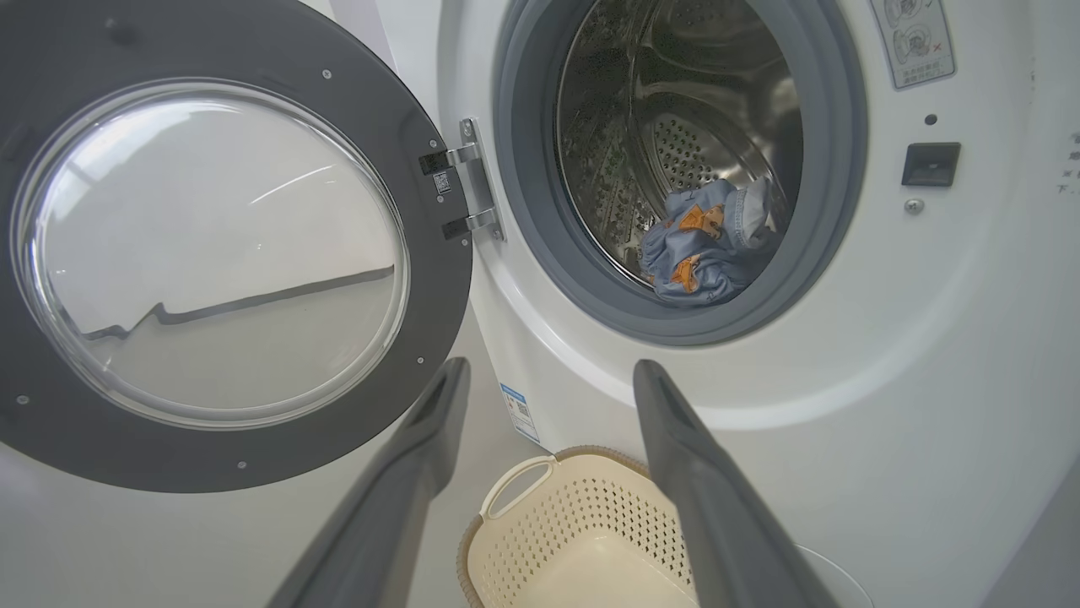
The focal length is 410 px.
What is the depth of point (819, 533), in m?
0.351
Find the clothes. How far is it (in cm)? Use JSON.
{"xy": [705, 245], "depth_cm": 39.3}
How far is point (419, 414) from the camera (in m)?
0.089
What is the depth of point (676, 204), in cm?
43.1
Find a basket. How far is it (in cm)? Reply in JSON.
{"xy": [573, 540], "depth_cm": 57.0}
